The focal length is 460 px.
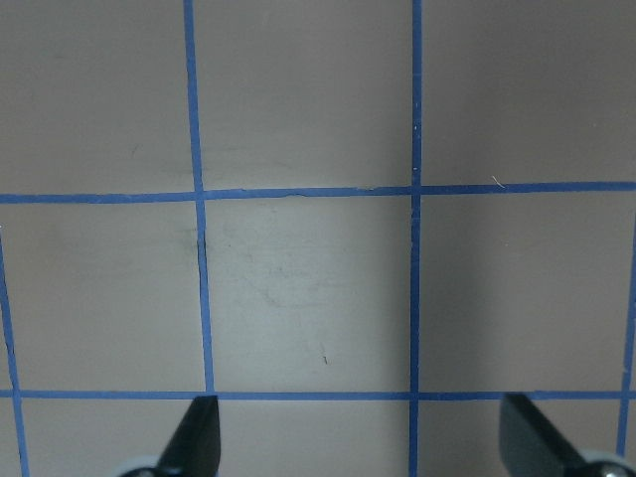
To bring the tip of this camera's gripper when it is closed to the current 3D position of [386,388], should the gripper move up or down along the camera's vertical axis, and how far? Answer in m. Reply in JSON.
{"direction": "down", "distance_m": 0.117}

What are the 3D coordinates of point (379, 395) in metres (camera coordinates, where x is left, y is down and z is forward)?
(-0.066, 0.184, 0.538)

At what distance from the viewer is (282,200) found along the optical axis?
1.676 ft

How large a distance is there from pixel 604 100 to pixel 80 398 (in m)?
0.684

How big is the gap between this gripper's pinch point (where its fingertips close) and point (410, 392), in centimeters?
40.5

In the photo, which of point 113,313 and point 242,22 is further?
point 113,313

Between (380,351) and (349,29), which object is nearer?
(349,29)

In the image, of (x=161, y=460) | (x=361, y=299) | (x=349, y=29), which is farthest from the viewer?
(x=361, y=299)

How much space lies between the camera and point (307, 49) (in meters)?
0.486

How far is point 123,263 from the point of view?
0.529 m

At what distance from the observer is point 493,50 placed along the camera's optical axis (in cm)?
47.8

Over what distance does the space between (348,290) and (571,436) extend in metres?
0.314

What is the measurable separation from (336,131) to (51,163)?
32.3 centimetres

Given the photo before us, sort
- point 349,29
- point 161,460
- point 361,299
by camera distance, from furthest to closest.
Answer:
point 361,299 > point 349,29 > point 161,460

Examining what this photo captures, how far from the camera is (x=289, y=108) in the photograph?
1.628 feet

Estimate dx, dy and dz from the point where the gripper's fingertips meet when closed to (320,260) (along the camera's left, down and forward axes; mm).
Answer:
(14, -32, 358)

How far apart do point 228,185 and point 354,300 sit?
7.57 inches

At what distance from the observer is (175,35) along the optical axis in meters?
0.491

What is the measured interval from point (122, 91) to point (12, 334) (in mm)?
318

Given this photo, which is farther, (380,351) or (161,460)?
(380,351)

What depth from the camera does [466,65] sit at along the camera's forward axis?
1.580 ft

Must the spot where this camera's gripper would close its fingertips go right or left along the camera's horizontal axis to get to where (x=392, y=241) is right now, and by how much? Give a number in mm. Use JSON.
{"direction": "right", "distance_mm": 66}

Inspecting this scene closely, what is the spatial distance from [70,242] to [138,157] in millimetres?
130

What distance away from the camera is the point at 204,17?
1.596 feet

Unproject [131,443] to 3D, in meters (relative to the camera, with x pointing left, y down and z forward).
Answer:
(0.233, 0.252, 0.561)

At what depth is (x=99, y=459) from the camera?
56.6cm

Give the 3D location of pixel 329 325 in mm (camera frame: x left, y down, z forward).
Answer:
(-8, 101, 529)
